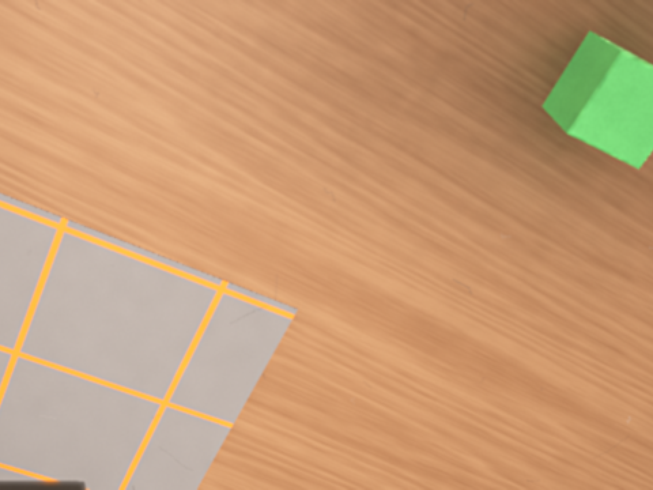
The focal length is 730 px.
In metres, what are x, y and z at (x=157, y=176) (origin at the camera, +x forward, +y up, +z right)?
(0.207, 0.019, -0.048)

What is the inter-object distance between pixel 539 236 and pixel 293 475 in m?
0.12

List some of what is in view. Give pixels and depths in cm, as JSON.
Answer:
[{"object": "block", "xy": [615, 101], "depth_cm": 17.6}]

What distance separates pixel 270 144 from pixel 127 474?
0.444 ft

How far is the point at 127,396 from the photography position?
0.24m

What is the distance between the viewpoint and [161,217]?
0.21 m

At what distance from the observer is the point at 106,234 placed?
21.5 cm

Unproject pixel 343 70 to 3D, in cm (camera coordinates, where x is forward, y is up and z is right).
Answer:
(19.4, 4.7, 0.5)

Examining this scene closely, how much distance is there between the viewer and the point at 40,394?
0.24 meters

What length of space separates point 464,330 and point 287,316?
0.06 metres

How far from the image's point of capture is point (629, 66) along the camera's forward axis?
17.2 cm

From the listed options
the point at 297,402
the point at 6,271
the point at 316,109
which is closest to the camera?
the point at 316,109

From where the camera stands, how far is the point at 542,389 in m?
0.25

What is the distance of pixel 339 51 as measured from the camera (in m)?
0.19

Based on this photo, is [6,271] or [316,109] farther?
[6,271]

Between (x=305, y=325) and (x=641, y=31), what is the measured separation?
12.9cm

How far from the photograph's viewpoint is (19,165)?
8.03 inches
